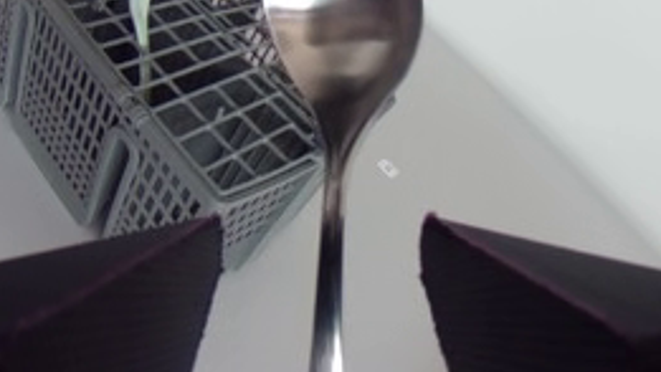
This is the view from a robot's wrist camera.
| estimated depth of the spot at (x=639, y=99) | 0.594 metres |
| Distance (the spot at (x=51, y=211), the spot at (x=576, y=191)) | 0.542 metres |
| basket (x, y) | (x=138, y=72) |
